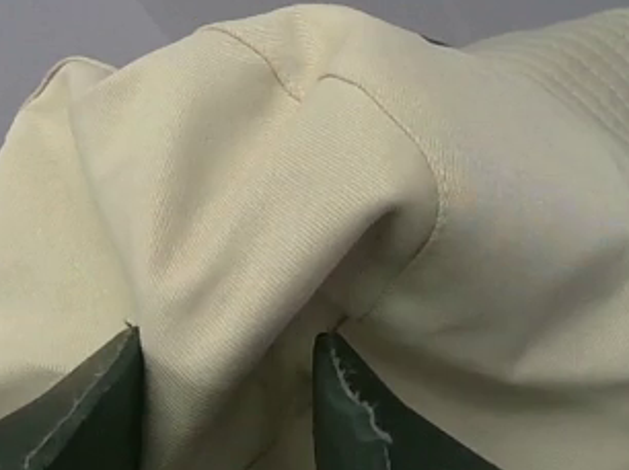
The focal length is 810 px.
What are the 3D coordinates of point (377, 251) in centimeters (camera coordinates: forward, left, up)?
(14.1, -1.1, -0.3)

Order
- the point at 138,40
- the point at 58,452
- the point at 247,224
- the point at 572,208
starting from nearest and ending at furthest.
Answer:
the point at 58,452, the point at 247,224, the point at 572,208, the point at 138,40

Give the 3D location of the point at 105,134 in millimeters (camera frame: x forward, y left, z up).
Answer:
(155, 41, 20)

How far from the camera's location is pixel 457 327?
150mm

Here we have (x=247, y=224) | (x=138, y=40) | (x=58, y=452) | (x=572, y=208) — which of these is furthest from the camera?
(x=138, y=40)

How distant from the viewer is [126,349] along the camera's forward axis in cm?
13.0

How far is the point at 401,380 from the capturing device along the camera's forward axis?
160mm

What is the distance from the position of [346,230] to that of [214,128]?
3.4 centimetres

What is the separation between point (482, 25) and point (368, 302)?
0.509m

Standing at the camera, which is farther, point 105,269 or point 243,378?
point 105,269

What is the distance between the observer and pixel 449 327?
0.492ft

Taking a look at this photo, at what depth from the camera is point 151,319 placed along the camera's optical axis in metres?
0.135

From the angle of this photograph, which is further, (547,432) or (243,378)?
(547,432)

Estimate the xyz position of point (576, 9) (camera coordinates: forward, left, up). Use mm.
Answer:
(552, -174, 150)

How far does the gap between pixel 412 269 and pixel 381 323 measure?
0.044 ft

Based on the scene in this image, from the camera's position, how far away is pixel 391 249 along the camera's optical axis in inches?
5.54

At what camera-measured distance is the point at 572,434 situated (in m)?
0.162

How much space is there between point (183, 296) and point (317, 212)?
26 mm

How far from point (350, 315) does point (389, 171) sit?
0.030 m

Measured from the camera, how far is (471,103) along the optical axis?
0.159 m

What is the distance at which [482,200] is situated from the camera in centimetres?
14.4

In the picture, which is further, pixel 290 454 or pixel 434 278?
pixel 290 454

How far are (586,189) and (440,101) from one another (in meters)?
0.036
